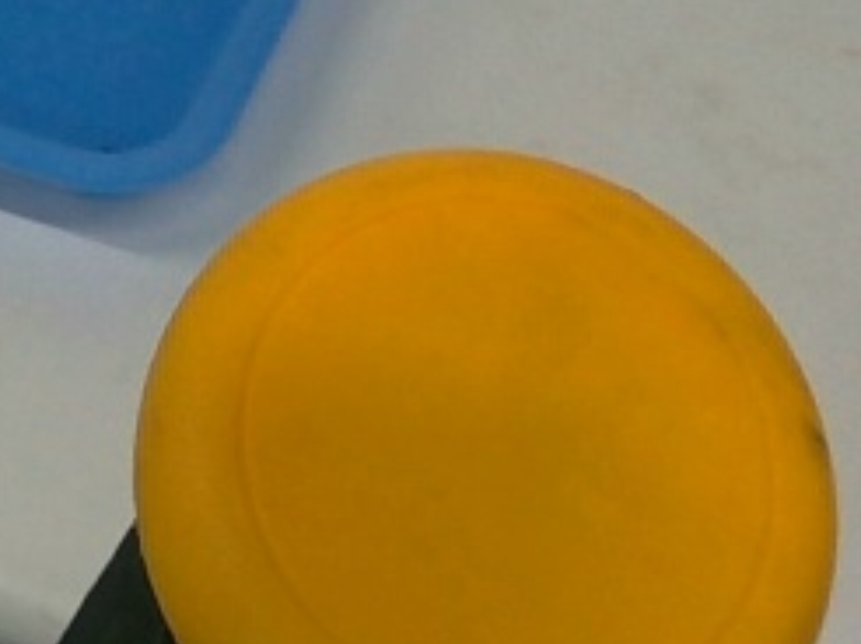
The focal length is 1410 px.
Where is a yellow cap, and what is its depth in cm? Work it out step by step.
Location: (484, 463)
Endpoints: (142, 518), (827, 480)
Size in the image = sqrt((827 - 142)**2 + (518 - 480)**2) = 686 px
Actual size ~ 3.5 cm
Depth = focal length * actual size / size in the image = 1410 * 3.5 / 686 = 7.2 cm
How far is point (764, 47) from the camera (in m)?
0.47
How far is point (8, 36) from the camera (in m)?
0.43
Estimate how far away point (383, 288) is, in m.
0.07
